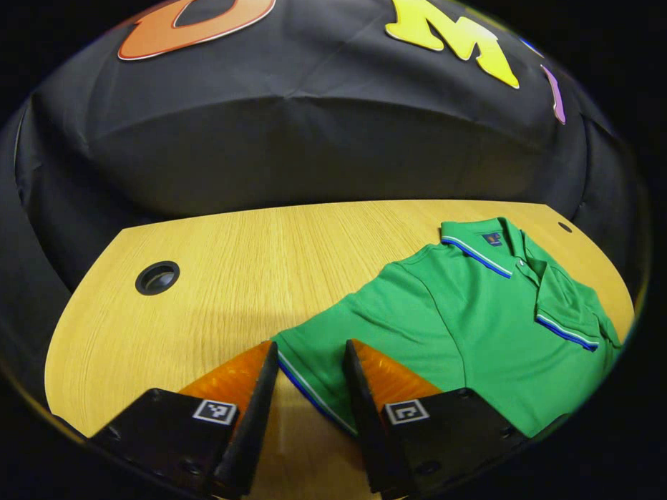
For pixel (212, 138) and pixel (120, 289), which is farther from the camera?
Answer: Pixel (212, 138)
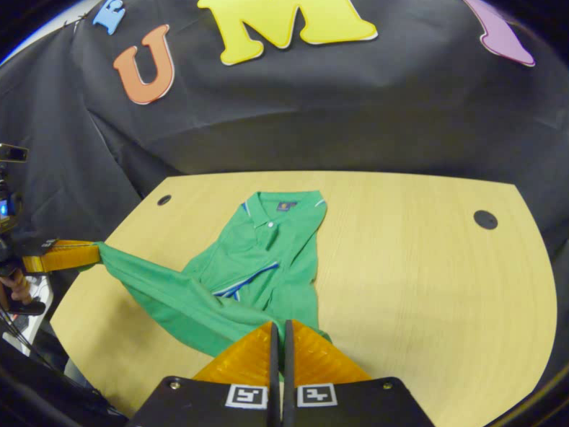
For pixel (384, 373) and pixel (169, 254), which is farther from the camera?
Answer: Pixel (169, 254)
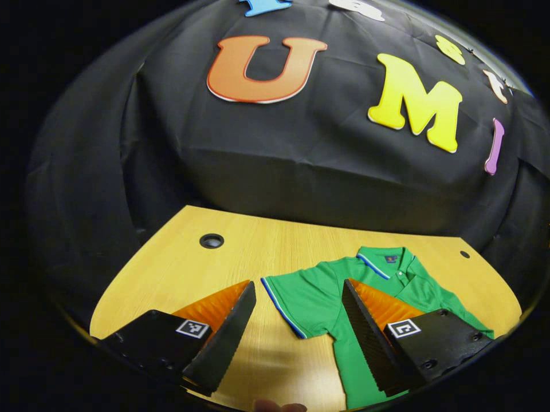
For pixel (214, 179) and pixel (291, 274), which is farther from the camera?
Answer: Pixel (214, 179)
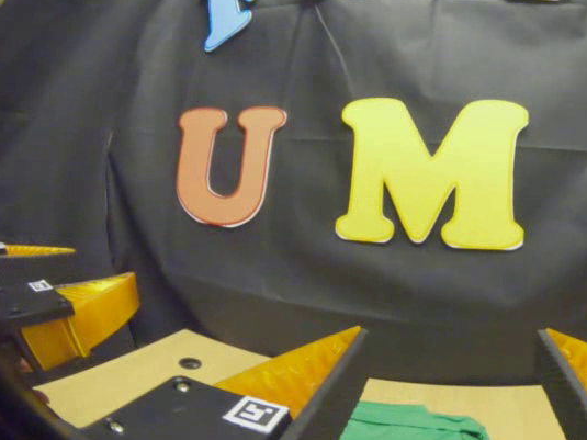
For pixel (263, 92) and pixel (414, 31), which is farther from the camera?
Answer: Pixel (263, 92)
